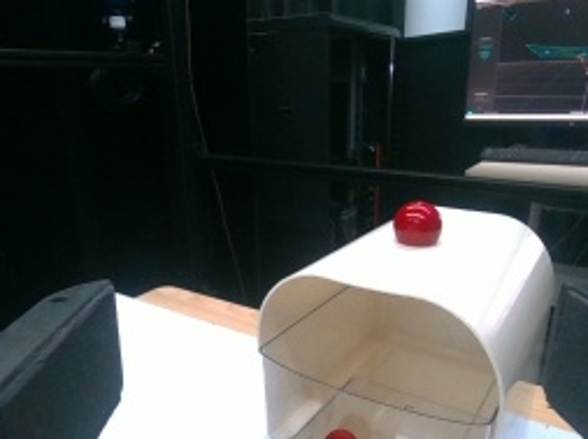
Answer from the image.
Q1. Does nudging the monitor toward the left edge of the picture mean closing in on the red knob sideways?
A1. yes

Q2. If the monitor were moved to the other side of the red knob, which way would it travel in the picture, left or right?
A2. left

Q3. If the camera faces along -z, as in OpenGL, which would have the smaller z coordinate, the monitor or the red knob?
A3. the monitor

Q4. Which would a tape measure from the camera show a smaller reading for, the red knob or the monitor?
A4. the red knob

